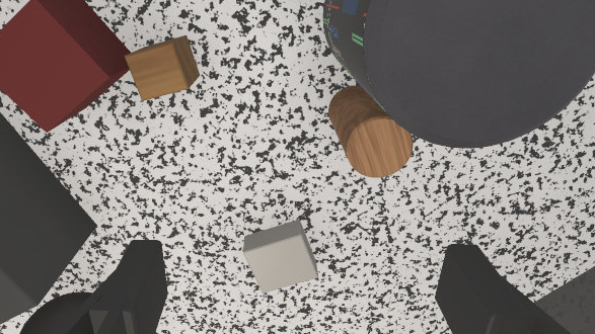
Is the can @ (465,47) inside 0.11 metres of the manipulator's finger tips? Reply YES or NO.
YES

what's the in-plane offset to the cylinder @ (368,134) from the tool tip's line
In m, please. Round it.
The offset is 0.03 metres to the right and 0.01 metres up.

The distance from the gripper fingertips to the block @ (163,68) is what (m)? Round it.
That's about 0.12 metres.

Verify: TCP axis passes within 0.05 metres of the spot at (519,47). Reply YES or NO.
NO

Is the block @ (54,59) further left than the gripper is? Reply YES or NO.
YES

